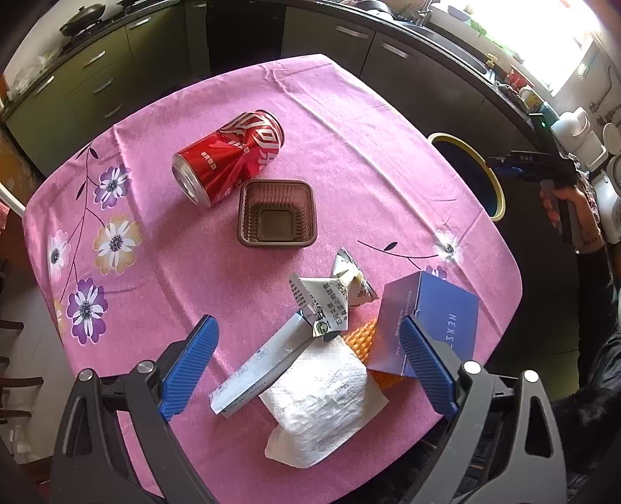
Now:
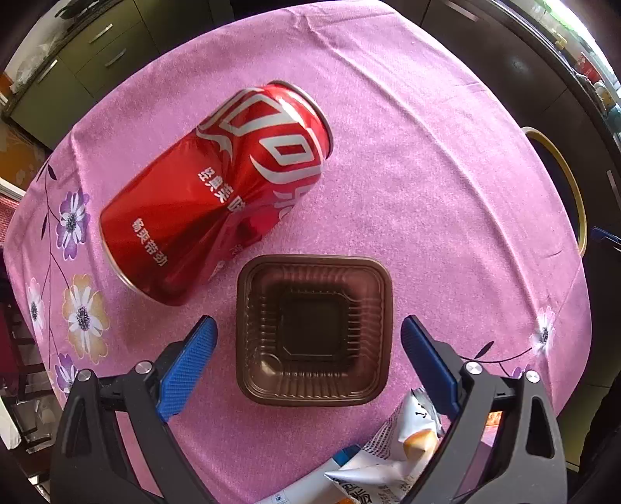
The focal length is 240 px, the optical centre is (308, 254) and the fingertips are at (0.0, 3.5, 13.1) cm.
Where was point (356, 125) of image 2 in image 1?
[298, 135]
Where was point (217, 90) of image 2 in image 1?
[219, 115]
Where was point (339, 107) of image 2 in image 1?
[289, 126]
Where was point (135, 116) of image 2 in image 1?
[165, 125]
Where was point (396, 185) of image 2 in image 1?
[319, 161]
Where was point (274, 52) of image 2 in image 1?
[253, 95]
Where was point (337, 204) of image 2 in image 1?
[287, 170]
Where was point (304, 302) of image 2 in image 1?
[271, 211]
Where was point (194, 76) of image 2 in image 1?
[204, 105]
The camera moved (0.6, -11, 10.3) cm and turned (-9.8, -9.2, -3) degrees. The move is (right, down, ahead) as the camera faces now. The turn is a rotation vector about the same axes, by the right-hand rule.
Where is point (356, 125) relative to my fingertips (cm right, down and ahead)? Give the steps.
In image 1: (298, 135)
Lens distortion: too large to triangulate
Depth ≈ 14.8 cm
Right of the camera ≈ 3.4 cm
Down from the camera ≈ -9.0 cm
From the fingertips = (right, down, depth) − fingertips = (3.4, -9.0, 14.8) − (0.0, 3.5, 13.1) = (3.4, -12.5, 1.7) cm
Between the fingers? no
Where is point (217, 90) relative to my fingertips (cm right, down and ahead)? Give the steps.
In image 1: (219, 115)
Lens distortion: too large to triangulate
Depth ≈ 15.3 cm
Right of the camera ≈ -7.5 cm
Down from the camera ≈ -13.6 cm
From the fingertips = (right, down, depth) − fingertips = (-7.5, -13.6, 15.3) − (0.0, 3.5, 13.1) = (-7.5, -17.1, 2.2) cm
Between the fingers? no
